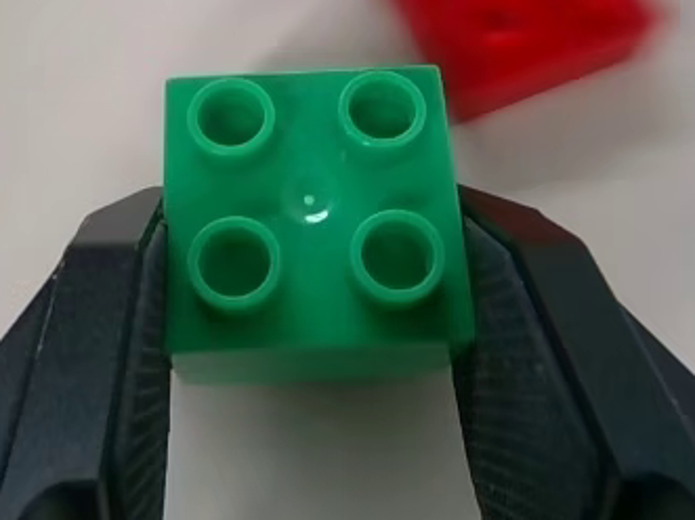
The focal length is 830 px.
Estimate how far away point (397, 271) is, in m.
0.082
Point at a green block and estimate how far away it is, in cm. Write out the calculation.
Location: (320, 208)
Endpoints: (169, 232), (461, 218)
Apparent size = sqrt((461 - 169)**2 + (232 - 218)**2) = 292 px
Physical size ~ 3.0 cm
Depth = focal length * physical size / apparent size = 830 * 3.0 / 292 = 8.5 cm
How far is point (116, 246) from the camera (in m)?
0.076
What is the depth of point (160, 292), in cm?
7.9
